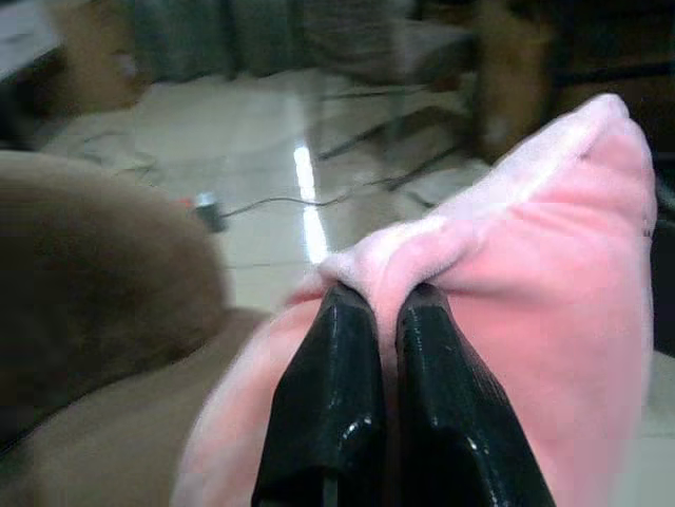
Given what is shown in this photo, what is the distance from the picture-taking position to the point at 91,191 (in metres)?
0.502

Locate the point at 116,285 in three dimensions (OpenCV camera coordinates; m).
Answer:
(-0.266, 0.037, 0.510)

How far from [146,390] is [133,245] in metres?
0.196

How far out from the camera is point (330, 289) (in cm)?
9.0

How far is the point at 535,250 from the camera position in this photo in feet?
0.395

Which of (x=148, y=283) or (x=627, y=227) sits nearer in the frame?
(x=627, y=227)

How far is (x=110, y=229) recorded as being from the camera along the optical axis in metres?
0.498

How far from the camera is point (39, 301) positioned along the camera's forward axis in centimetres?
48.2

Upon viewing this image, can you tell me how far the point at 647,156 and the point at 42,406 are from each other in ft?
2.128

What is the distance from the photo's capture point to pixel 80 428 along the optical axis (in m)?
0.532

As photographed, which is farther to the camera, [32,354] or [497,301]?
[32,354]

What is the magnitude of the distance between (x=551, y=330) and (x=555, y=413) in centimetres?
2.1

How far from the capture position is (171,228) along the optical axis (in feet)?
1.788

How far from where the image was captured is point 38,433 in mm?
537

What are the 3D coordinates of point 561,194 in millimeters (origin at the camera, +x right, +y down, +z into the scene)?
(72, -19, 139)

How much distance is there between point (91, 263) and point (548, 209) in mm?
501

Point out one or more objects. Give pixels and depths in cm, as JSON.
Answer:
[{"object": "pink pillow", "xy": [548, 265], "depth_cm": 11.9}, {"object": "brown sofa", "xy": [96, 286], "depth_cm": 50.1}]

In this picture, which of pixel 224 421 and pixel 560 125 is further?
pixel 560 125
